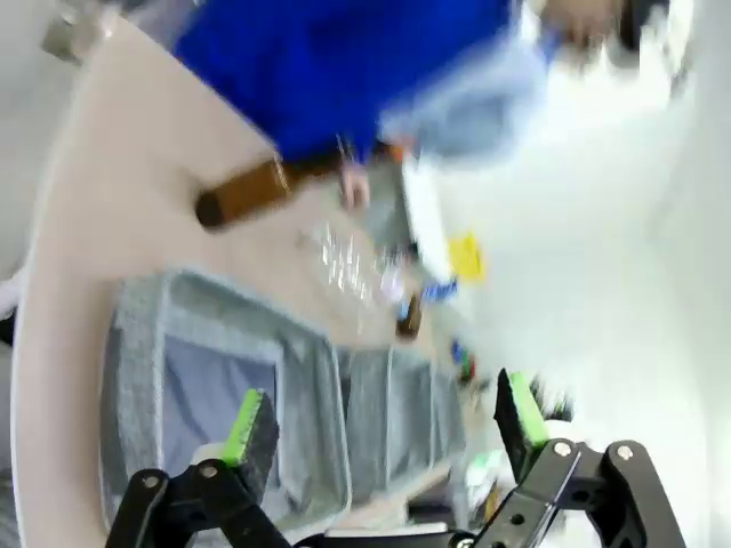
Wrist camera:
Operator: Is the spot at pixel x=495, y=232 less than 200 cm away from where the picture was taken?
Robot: Nope
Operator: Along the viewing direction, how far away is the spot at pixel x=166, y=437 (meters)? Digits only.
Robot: 0.320
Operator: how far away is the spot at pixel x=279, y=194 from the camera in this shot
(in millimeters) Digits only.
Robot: 413
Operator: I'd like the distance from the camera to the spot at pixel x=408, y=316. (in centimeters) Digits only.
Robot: 103.3
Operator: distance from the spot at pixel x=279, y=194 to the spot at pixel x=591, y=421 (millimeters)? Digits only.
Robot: 3666
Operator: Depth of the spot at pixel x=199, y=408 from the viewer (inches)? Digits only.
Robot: 14.5
